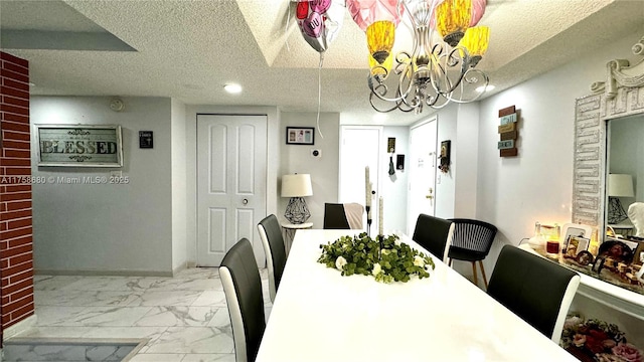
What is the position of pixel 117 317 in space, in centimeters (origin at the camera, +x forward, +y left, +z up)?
(239, 174, -116)

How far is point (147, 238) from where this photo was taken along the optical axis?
3229 millimetres

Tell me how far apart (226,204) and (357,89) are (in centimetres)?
214

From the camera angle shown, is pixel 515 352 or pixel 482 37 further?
pixel 482 37

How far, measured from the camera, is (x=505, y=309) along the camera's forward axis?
3.35ft

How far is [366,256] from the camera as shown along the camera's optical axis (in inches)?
56.1

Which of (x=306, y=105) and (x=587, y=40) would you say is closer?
(x=587, y=40)

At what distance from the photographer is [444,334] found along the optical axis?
85 centimetres

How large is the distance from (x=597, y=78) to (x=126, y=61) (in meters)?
3.29

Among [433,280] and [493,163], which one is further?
[493,163]

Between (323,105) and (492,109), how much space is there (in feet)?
6.05

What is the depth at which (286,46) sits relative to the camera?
217cm

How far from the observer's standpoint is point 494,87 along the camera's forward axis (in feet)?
8.72

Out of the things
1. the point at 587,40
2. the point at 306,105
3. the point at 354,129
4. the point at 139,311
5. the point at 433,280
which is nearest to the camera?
the point at 433,280

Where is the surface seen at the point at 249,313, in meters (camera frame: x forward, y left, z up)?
(1.07, 0.28, -0.50)

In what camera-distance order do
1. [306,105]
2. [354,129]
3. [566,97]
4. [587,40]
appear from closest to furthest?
[587,40]
[566,97]
[306,105]
[354,129]

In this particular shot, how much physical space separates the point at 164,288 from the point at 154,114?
191cm

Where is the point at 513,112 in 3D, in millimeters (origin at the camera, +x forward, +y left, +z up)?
(2600, -1774, 638)

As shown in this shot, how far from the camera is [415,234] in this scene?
2.26m

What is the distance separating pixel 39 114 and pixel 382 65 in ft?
12.7

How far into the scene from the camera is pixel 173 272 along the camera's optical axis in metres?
3.24

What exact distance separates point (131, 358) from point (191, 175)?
2.15m

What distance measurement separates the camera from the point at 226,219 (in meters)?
3.60
